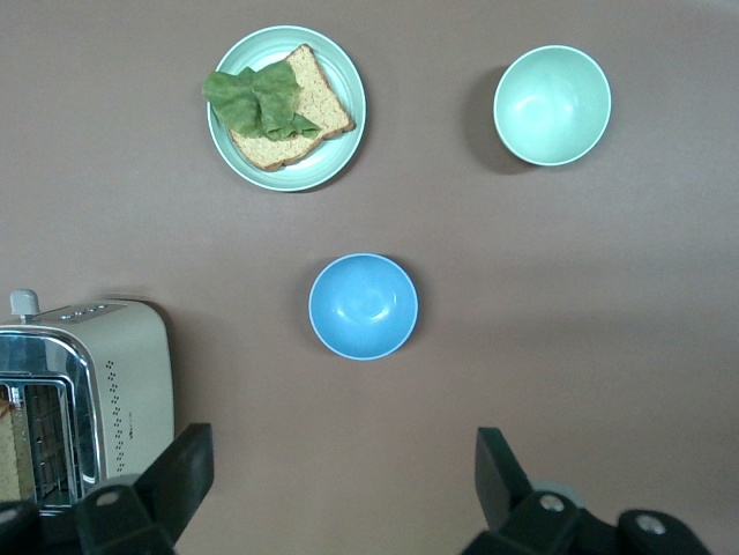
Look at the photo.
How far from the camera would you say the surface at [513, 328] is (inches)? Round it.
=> Somewhere near 24 inches.
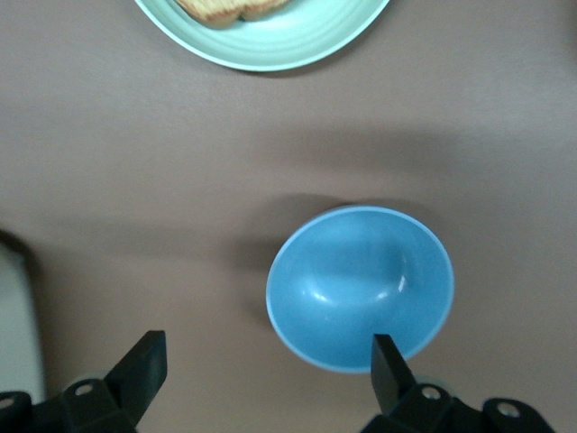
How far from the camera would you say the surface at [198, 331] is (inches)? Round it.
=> Somewhere near 13 inches.
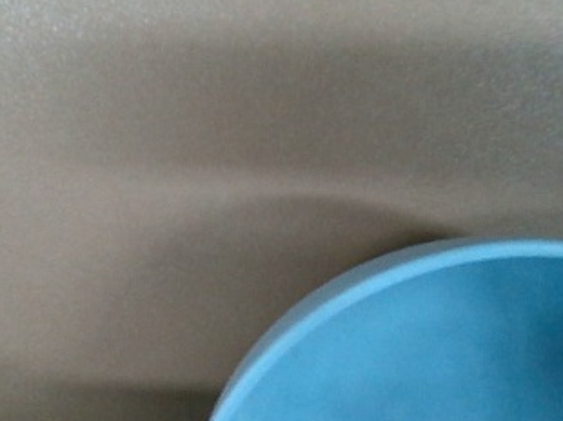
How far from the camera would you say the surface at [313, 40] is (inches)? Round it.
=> Somewhere near 7 inches.
